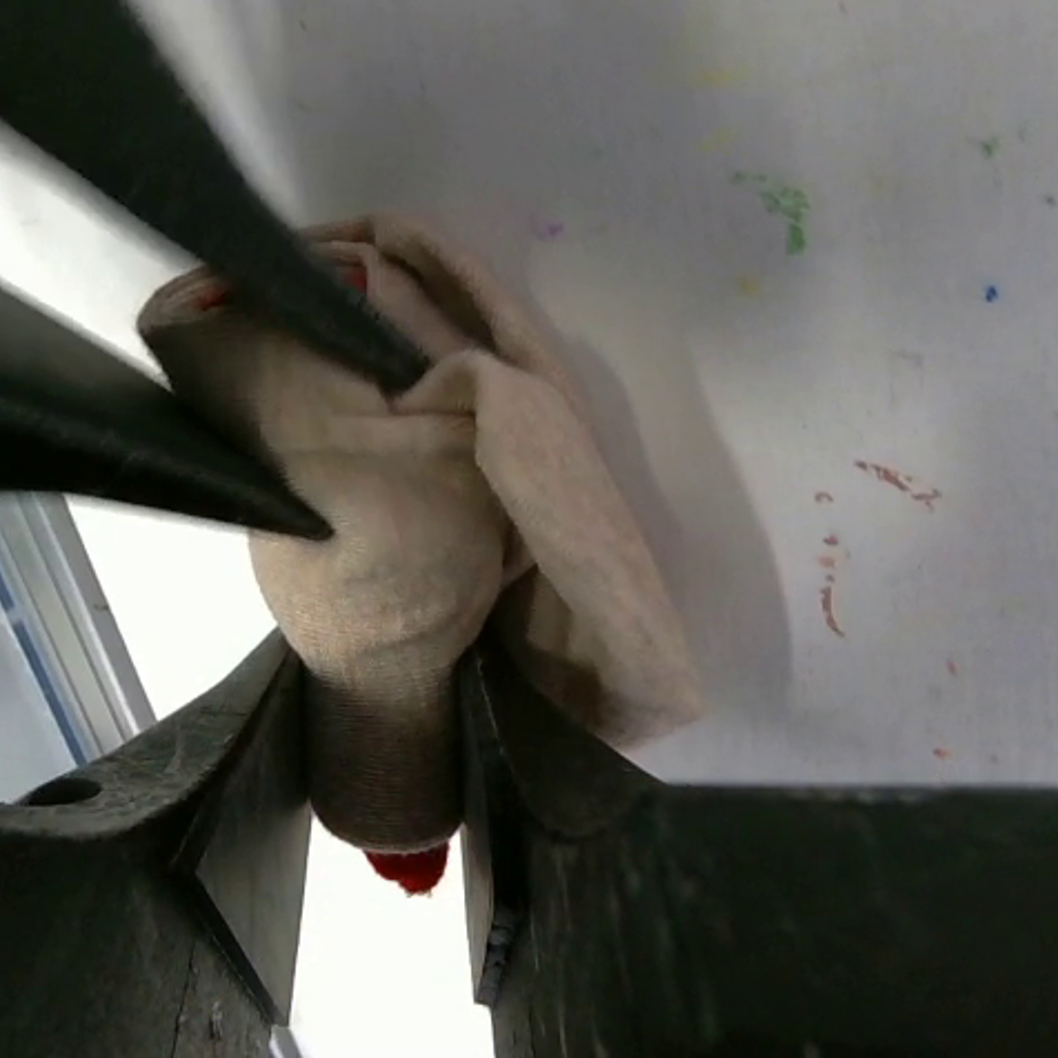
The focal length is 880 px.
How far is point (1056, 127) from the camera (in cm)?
7.3
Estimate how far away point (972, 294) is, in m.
0.082
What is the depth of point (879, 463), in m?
0.094
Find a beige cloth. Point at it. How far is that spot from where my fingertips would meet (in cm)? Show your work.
Where the fingertips would meet: at (389, 628), depth ≈ 14.9 cm
Beige cloth: at (470, 496), depth ≈ 10.6 cm
Ahead = object depth − fingertip depth = 10.6 − 14.9 = -4.3 cm
Right of the fingertips ≈ 1.1 cm
Down from the fingertips ≈ -2.1 cm
Distance = √(ahead² + right² + down²) = √((-4.3)² + 1.1² + (-2.1)²) = 4.9 cm
